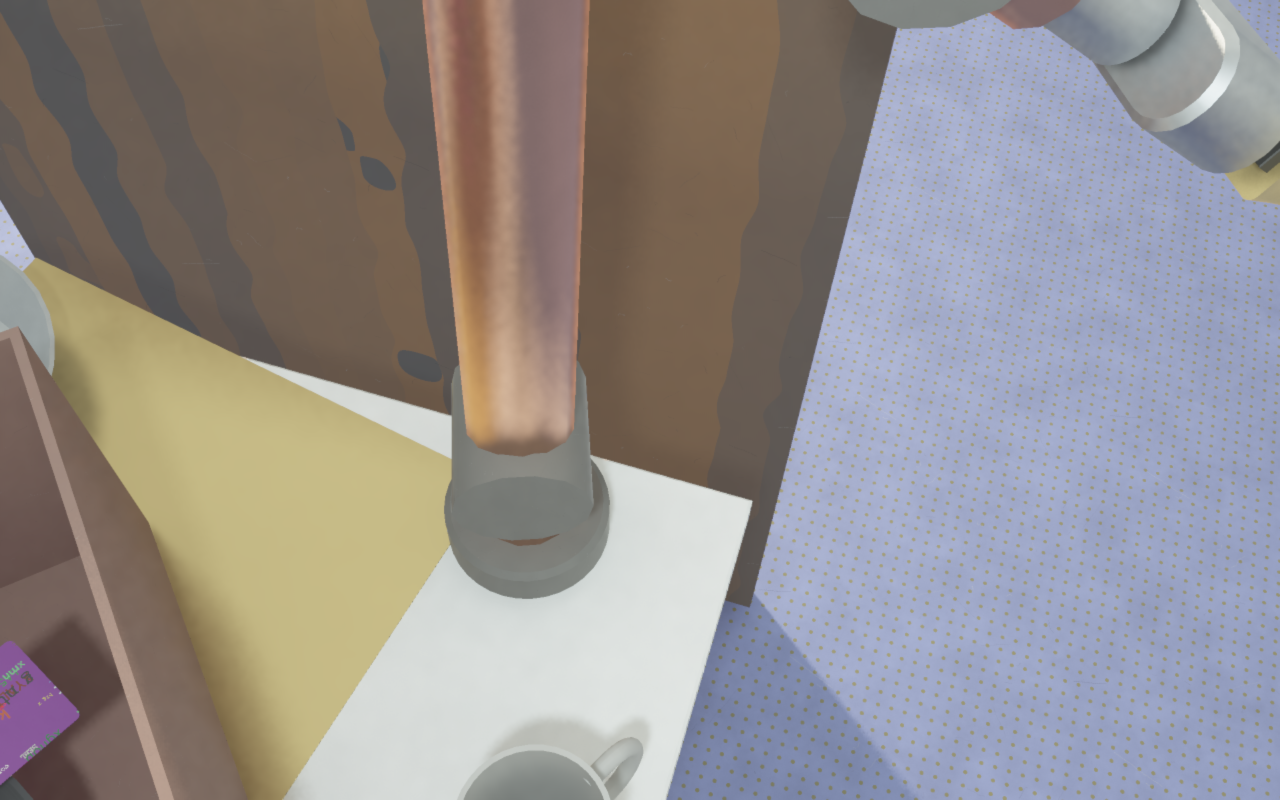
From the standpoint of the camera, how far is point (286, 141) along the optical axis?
107.1cm

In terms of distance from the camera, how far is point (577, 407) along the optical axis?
0.74 m

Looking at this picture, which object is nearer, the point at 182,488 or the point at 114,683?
the point at 114,683

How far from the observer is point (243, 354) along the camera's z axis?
1413 mm

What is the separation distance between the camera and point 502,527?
0.74 m

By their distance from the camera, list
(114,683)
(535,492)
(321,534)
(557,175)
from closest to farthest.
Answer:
(557,175) → (535,492) → (114,683) → (321,534)

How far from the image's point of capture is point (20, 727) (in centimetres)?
64.1

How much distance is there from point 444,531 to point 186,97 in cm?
46.7

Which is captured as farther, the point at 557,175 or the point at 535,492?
the point at 535,492

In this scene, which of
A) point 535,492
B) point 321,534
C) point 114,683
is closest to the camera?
point 535,492

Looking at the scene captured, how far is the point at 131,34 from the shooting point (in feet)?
3.33

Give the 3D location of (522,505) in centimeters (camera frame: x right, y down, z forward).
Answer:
(-6.5, 5.8, 72.1)

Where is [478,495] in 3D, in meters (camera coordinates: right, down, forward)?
(-0.087, 0.052, 0.707)

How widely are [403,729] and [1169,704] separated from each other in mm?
1073

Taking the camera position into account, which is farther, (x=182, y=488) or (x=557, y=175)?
(x=182, y=488)

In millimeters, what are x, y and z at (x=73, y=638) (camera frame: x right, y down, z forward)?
(-342, 144, 790)

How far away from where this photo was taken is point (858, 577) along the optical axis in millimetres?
1591

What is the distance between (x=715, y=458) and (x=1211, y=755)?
699mm

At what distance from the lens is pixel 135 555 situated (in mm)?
713

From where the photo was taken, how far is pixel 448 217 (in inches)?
21.86

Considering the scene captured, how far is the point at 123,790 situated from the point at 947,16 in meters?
0.61

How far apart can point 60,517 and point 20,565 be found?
0.05 meters

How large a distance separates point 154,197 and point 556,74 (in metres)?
0.84
